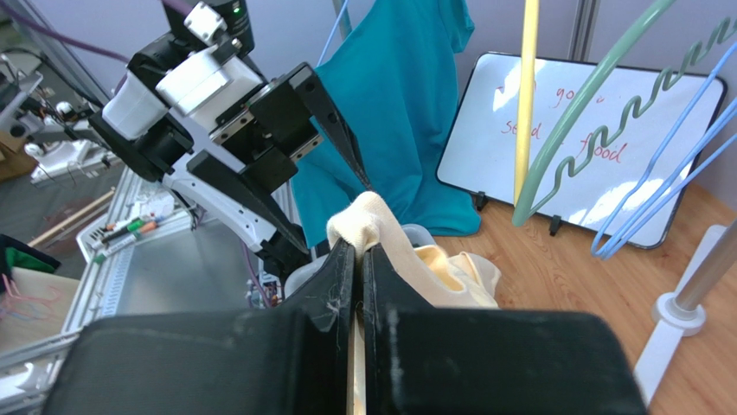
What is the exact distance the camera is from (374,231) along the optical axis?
13.5cm

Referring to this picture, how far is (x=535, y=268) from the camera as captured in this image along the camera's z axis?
65.9cm

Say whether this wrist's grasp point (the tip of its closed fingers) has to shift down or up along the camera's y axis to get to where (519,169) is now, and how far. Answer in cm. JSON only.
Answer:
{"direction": "up", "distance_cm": 4.7}

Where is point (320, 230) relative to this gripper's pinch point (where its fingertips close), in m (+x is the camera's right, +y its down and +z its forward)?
(-0.069, 0.023, 0.447)

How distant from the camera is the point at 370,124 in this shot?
650mm

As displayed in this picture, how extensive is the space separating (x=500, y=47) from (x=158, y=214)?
0.98m

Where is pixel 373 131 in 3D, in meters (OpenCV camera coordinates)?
(0.016, -0.130, 0.664)

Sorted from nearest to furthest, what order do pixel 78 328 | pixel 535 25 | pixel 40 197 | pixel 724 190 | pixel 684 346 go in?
pixel 535 25
pixel 684 346
pixel 724 190
pixel 78 328
pixel 40 197

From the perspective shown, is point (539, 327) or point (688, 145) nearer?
point (539, 327)

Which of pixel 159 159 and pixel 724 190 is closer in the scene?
pixel 159 159

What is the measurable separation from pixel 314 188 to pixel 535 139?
445 millimetres

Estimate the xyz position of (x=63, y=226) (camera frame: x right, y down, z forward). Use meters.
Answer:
(-1.627, 0.114, 1.995)

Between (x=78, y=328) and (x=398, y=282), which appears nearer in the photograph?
(x=398, y=282)

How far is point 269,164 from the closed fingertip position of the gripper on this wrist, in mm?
221

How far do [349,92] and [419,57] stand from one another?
0.16 metres

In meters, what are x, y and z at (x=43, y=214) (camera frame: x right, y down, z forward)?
(-2.000, 0.062, 2.300)

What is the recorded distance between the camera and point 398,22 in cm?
58.7

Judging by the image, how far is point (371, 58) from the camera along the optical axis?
1.906ft

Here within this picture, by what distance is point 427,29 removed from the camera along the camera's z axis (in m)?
0.65

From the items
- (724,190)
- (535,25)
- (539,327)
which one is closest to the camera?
(539,327)

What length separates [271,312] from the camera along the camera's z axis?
0.04 metres

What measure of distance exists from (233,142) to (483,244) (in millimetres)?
542

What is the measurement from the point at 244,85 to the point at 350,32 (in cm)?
35.0

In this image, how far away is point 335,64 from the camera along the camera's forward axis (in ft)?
1.79

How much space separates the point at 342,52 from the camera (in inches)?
21.32

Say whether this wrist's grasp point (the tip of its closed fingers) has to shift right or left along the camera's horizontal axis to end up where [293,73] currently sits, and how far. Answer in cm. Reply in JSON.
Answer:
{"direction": "left", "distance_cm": 5.4}

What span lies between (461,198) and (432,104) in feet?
0.66
